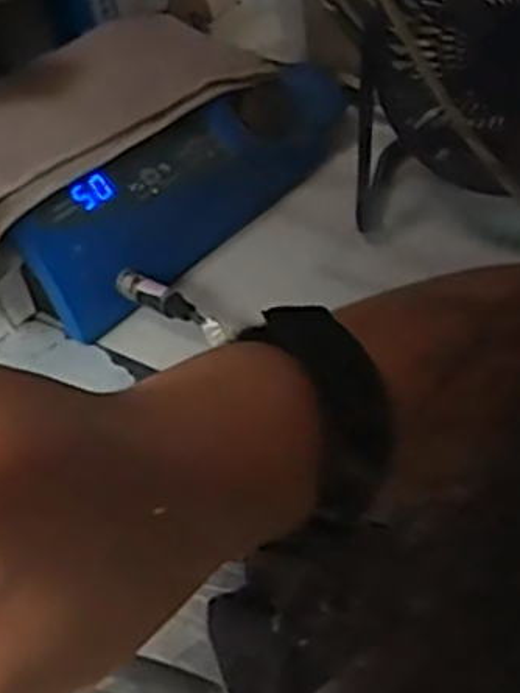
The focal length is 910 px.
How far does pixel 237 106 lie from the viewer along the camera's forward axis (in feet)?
1.934

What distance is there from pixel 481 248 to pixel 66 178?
0.828ft

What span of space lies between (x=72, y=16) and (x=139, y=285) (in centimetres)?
32.1

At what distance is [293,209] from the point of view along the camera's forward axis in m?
0.587

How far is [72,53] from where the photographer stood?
1.926 ft

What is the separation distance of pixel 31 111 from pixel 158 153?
7.7cm

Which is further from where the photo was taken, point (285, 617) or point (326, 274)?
point (326, 274)

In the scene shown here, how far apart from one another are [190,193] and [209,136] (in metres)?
0.041

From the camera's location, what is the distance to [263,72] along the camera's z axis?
1.990 ft

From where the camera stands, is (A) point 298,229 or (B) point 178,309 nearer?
(B) point 178,309

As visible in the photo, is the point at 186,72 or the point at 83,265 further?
the point at 186,72

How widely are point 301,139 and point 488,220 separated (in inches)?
5.50

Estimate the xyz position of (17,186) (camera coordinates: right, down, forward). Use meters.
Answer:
(-0.133, -0.089, 0.508)

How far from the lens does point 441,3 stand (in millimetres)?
549

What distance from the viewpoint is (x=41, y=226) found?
0.503 meters

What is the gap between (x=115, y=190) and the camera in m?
0.530

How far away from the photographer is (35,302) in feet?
1.795

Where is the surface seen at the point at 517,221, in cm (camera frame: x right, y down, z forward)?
(16.1, -7.7, 55.7)

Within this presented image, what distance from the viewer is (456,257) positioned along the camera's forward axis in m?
0.555

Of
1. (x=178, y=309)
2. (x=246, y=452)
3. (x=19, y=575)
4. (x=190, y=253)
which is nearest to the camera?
(x=19, y=575)

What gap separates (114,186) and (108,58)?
0.112m

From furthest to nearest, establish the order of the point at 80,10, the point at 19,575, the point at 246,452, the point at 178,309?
the point at 80,10 → the point at 178,309 → the point at 246,452 → the point at 19,575

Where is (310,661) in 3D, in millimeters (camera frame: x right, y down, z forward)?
(15, 91, 277)
